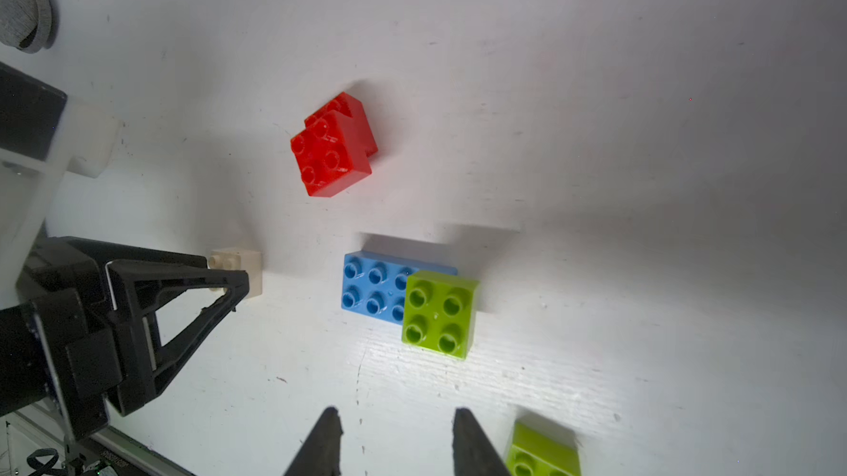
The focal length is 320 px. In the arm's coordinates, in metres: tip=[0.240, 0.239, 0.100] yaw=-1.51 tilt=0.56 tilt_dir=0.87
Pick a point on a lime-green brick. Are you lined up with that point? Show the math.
Lime-green brick: pixel (438, 325)
Where the gripper would land: (441, 353)
Offset right in the image ≈ -0.002 m
Offset up in the image ≈ 0.011 m
Image right, in the arm's axes = (cos(yaw), sin(yaw)) = (cos(-1.51), sin(-1.51)) = (0.061, -0.998)
Image up, in the arm's axes = (-sin(yaw), cos(yaw)) = (0.998, 0.061)
Move = offset right × image right + offset up × image up = -0.002 × (0.061, -0.998) + 0.011 × (0.998, 0.061) = (0.011, 0.003) m
New position = tip + move = (0.240, 0.239) + (0.011, 0.003) = (0.251, 0.242) m
Length of the move = √(0.011² + 0.003²) = 0.011 m
Lined up (within 0.02 m)? 0.011 < 0.02, so yes
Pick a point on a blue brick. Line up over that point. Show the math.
Blue brick: pixel (374, 284)
Where the gripper would land: (441, 353)
Offset right in the image ≈ -0.042 m
Offset up in the image ≈ 0.024 m
Image right, in the arm's axes = (cos(yaw), sin(yaw)) = (cos(-1.51), sin(-1.51)) = (0.061, -0.998)
Image up, in the arm's axes = (-sin(yaw), cos(yaw)) = (0.998, 0.061)
Move = offset right × image right + offset up × image up = -0.042 × (0.061, -0.998) + 0.024 × (0.998, 0.061) = (0.021, 0.043) m
New position = tip + move = (0.240, 0.239) + (0.021, 0.043) = (0.261, 0.282) m
Length of the move = √(0.021² + 0.043²) = 0.048 m
Lined up before the move (within 0.02 m)? 0.048 ≥ 0.02, so no
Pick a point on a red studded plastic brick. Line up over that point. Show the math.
Red studded plastic brick: pixel (333, 147)
Where the gripper would land: (441, 353)
Offset right in the image ≈ -0.059 m
Offset up in the image ≈ 0.090 m
Image right, in the arm's axes = (cos(yaw), sin(yaw)) = (cos(-1.51), sin(-1.51)) = (0.061, -0.998)
Image up, in the arm's axes = (-sin(yaw), cos(yaw)) = (0.998, 0.061)
Move = offset right × image right + offset up × image up = -0.059 × (0.061, -0.998) + 0.090 × (0.998, 0.061) = (0.086, 0.064) m
New position = tip + move = (0.240, 0.239) + (0.086, 0.064) = (0.326, 0.303) m
Length of the move = √(0.086² + 0.064²) = 0.107 m
Lined up before the move (within 0.02 m)? 0.107 ≥ 0.02, so no
